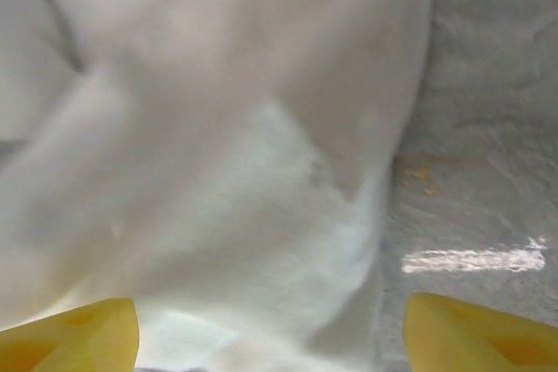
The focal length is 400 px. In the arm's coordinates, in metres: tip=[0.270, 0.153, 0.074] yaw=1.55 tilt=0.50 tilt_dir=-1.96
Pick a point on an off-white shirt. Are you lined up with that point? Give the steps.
Off-white shirt: at (245, 174)
Spot straight below the gripper: (312, 262)
Error right in the picture ~ -0.018 m
Error up in the picture ~ 0.026 m
Picture right, in the arm's axes = (cos(yaw), sin(yaw)) = (cos(1.55), sin(1.55)) = (0.021, 1.000)
Picture up, in the arm's axes = (-sin(yaw), cos(yaw)) = (-1.000, 0.021)
Move = error right * picture right + error up * picture up = -0.018 * (0.021, 1.000) + 0.026 * (-1.000, 0.021) = (-0.026, -0.017) m
Target = tip + move = (0.270, 0.153) + (-0.026, -0.017) = (0.244, 0.136) m
Length of the move = sqrt((-0.026)**2 + (-0.017)**2) = 0.031 m
Lined up (within 0.02 m)? 0.031 >= 0.02, so no
